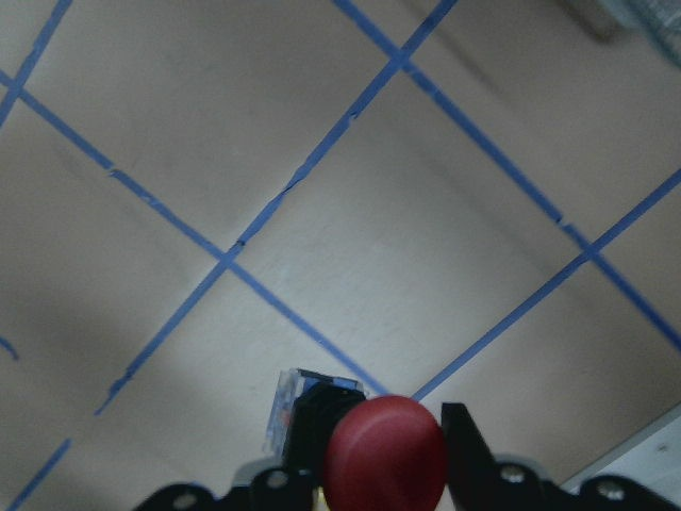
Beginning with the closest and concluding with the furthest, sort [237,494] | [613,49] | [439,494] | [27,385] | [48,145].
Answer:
[237,494] → [439,494] → [613,49] → [48,145] → [27,385]

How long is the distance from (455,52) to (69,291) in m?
0.434

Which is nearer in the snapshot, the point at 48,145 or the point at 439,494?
the point at 439,494

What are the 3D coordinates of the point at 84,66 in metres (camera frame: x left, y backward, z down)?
(0.223, -0.426, -0.163)

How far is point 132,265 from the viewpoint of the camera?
1.606 feet

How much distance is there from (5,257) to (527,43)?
526 mm

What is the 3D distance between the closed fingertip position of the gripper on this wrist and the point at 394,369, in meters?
0.353

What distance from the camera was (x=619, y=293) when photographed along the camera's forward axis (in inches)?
18.01

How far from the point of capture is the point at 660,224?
0.432 metres

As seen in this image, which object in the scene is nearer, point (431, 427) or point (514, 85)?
point (431, 427)

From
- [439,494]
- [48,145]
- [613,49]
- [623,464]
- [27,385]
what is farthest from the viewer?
[27,385]

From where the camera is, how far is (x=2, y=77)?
1.428ft

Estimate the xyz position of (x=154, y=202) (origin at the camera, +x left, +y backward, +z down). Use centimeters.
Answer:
(17.6, -46.5, -5.0)

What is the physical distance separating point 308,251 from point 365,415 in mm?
333

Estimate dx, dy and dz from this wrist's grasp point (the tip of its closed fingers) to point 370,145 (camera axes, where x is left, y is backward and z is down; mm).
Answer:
(-13, -269, -153)

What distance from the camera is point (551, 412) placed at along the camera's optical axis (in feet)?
1.666

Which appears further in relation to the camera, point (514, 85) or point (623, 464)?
point (623, 464)

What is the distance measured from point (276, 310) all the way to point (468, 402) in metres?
0.220

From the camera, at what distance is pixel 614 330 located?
0.471m

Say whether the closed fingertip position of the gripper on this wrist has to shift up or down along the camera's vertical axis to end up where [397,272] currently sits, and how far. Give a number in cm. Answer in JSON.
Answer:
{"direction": "up", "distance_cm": 4.2}

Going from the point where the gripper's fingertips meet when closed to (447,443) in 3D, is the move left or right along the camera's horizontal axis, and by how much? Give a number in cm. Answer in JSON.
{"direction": "right", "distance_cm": 1.9}

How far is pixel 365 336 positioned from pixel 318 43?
0.899 feet

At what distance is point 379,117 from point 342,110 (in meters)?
0.032

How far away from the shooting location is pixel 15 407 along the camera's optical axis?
56.4 cm

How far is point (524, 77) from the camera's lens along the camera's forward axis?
400 millimetres

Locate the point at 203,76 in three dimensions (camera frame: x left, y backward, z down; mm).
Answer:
(118, -421, -153)

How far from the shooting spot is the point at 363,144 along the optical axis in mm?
430
